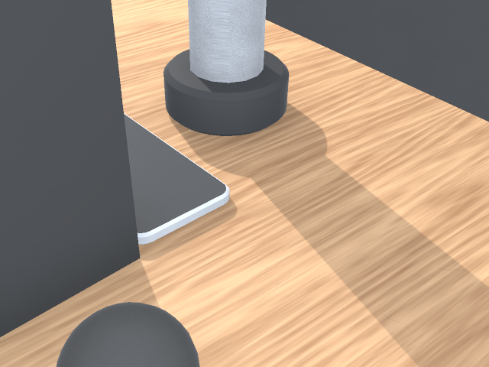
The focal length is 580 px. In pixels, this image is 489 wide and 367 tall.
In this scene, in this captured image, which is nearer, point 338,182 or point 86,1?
point 86,1

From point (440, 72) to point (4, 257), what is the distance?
45.5cm

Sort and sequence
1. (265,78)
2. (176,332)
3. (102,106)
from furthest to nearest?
(265,78) > (102,106) > (176,332)

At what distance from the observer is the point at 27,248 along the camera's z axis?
0.858ft

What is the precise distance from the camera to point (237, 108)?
1.337 feet

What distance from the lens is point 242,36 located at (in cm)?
39.9

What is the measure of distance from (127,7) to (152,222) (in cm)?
38.4

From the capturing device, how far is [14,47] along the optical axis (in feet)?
0.707

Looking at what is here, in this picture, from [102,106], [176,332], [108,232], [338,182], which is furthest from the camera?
[338,182]

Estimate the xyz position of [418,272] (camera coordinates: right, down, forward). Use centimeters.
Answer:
(9.4, 4.8, 31.4)

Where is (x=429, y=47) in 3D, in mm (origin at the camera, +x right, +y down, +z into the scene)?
(181, -133, 570)

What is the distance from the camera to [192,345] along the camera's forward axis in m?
0.224

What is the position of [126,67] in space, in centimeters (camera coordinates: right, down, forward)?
(-10.5, -10.2, 51.4)

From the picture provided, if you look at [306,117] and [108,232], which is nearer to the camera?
[108,232]

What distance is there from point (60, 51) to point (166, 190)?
0.140 metres

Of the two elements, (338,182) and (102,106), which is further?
(338,182)

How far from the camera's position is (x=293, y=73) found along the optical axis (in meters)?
0.513

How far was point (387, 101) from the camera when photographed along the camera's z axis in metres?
0.474

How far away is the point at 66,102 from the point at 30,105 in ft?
0.053

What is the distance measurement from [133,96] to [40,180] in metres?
0.231

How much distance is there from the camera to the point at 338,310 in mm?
291

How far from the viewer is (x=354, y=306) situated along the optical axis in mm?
293

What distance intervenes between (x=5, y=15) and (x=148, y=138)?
0.198m
